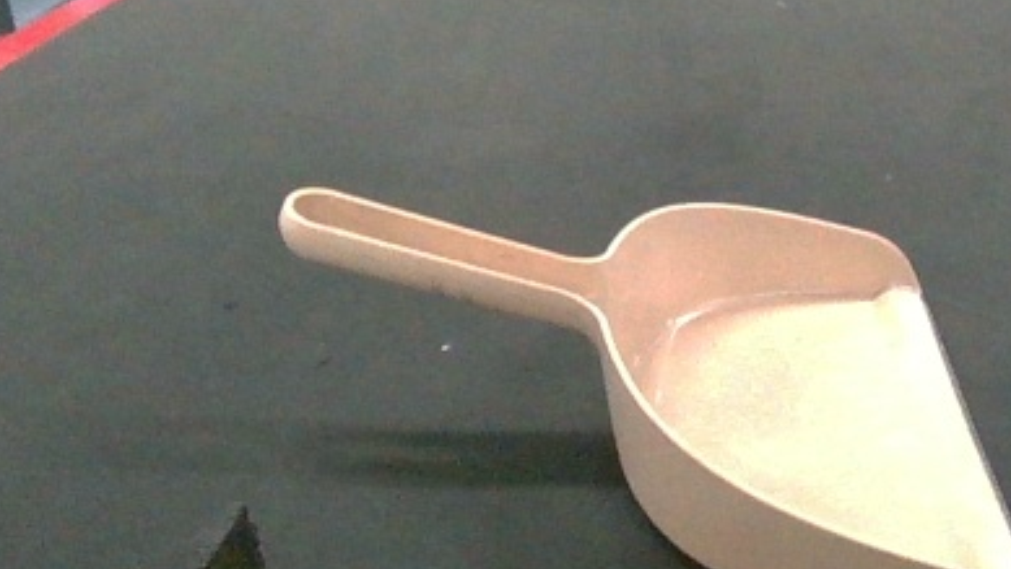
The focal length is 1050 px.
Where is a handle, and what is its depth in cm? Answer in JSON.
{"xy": [339, 232], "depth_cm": 38.4}
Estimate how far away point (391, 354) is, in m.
0.480
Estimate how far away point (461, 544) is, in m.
0.382
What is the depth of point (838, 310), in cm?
52.2
